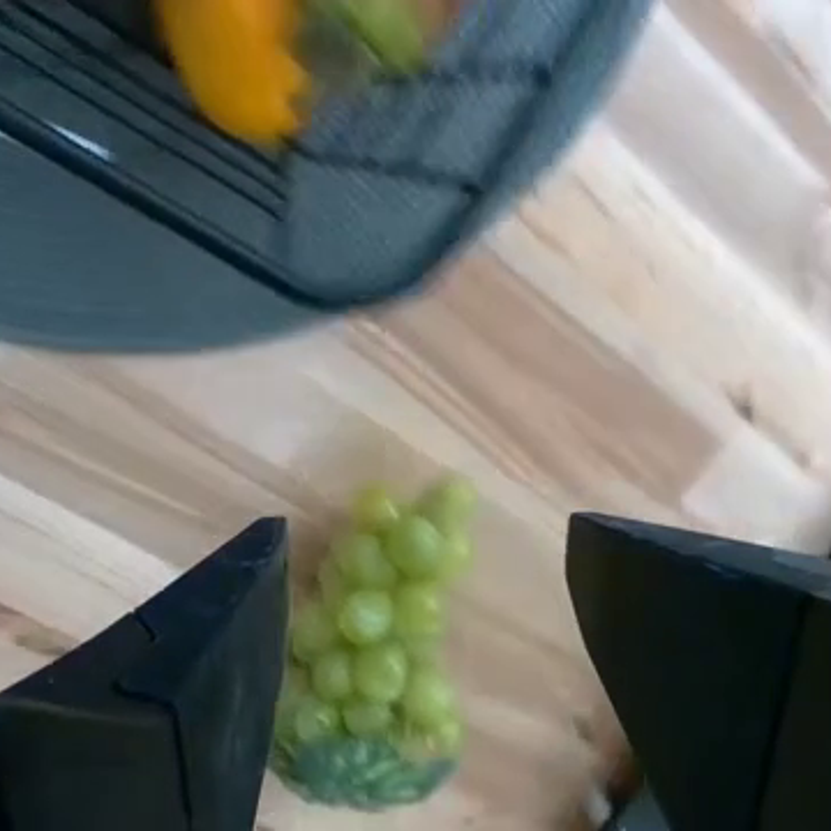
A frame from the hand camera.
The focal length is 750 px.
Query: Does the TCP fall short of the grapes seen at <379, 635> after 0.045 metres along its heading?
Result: Yes
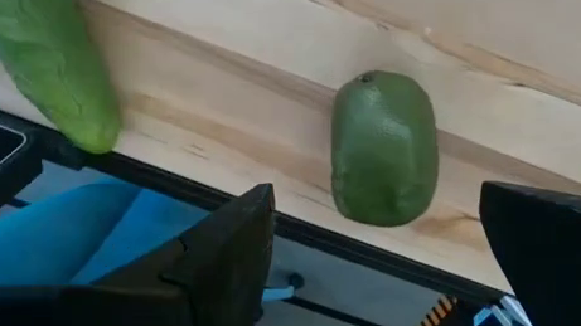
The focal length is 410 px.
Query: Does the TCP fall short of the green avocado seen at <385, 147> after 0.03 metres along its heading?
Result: Yes
